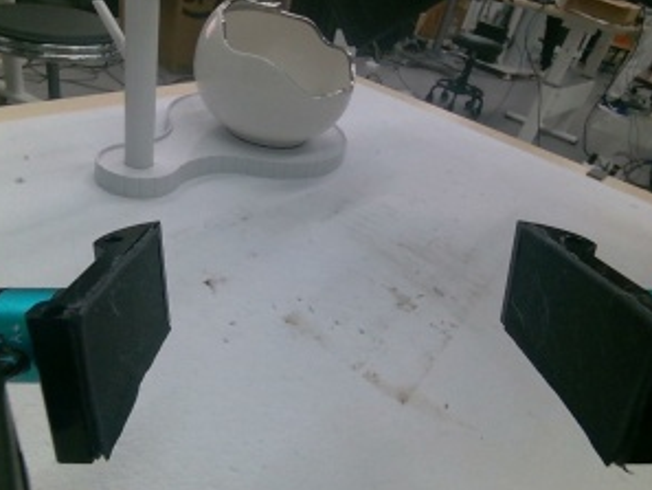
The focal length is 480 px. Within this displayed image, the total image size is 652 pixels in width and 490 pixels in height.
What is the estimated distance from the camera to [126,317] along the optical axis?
0.270 feet

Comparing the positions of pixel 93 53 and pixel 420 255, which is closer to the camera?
pixel 420 255

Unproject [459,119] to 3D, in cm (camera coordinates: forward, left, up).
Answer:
(70.7, -19.4, 18.3)

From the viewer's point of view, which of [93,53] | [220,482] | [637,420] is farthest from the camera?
[93,53]

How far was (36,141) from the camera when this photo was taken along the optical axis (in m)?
0.353

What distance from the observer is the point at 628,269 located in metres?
0.412

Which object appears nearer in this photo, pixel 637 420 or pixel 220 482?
pixel 637 420

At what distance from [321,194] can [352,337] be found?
16.2 cm

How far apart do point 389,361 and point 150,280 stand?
0.581 feet

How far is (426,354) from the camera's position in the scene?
0.854 feet

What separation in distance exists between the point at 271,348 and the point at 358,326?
55mm

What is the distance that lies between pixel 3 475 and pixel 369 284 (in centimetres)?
26.4

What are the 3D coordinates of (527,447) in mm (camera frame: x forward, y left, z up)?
(224, -92, -93)

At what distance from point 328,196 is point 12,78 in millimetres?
1931

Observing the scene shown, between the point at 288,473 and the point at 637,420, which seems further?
the point at 288,473

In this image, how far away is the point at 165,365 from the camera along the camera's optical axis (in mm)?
209

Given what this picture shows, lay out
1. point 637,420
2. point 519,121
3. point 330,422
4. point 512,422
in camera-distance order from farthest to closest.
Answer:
point 519,121 → point 512,422 → point 330,422 → point 637,420

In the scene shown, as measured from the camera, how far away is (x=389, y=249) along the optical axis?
34.5cm

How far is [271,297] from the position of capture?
0.879 ft

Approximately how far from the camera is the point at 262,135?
0.380 m

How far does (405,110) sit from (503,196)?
222mm

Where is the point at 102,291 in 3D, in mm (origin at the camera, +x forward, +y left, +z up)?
(73, 36, -7)

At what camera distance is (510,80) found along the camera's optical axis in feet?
11.234
